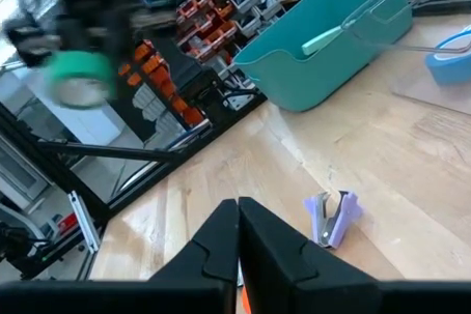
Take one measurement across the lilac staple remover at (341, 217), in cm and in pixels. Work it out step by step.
Real size ≈ 4.5 cm
Edge pixels: (312, 224), (361, 213)
Apparent size = √((361 − 312)² + (224 − 213)²) = 50 px
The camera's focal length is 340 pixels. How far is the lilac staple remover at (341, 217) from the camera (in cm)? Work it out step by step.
Depth = focal length × real size / apparent size = 340 × 4.5 / 50 = 30.6 cm
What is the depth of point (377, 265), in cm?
26.1
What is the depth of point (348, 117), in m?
0.45
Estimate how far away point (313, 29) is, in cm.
64.9
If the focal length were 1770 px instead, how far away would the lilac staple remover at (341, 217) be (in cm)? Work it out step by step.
Depth = focal length × real size / apparent size = 1770 × 4.5 / 50 = 159.3 cm
